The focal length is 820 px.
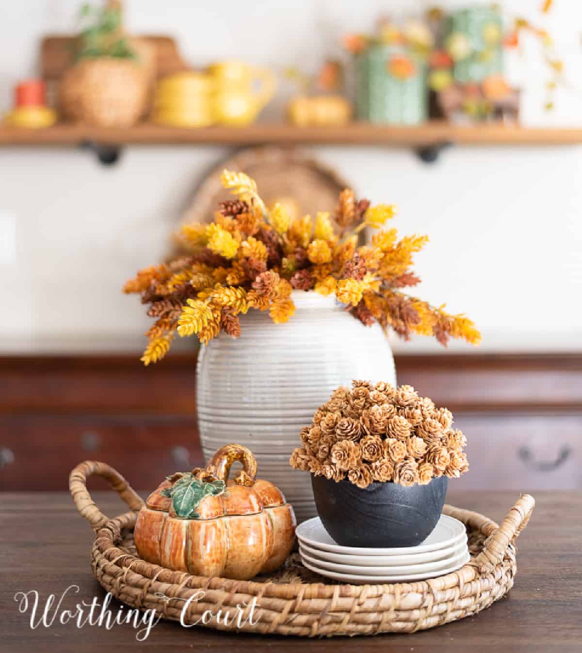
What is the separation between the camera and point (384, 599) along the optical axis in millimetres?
670

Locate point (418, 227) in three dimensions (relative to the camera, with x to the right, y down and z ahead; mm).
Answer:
(428, -335, 2771)

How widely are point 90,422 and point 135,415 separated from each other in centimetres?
12

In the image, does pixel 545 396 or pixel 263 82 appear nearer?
pixel 545 396

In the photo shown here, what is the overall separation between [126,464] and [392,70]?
1.40m

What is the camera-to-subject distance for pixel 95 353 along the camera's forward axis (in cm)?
223

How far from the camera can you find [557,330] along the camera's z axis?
9.11 feet

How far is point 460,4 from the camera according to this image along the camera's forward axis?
274cm

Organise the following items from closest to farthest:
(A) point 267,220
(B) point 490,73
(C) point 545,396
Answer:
(A) point 267,220, (C) point 545,396, (B) point 490,73

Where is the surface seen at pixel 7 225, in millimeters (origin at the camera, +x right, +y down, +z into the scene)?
(-965, -344, 2799)

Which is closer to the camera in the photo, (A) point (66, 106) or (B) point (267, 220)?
(B) point (267, 220)

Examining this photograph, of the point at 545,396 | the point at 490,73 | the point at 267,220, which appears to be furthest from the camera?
the point at 490,73

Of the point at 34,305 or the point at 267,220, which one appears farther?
the point at 34,305

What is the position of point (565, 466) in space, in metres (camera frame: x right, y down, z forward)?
(0.73, 0.37, 2.18)

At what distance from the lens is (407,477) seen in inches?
28.4

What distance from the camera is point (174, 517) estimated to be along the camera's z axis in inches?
29.4

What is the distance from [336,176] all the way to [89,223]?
848 millimetres

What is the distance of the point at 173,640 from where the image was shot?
66 cm

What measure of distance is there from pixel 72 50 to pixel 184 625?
2.41m

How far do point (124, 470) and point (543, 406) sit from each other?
1.12m

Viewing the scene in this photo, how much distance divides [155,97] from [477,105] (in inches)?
40.4

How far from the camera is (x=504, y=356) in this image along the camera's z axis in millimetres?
2170

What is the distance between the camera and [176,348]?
255cm
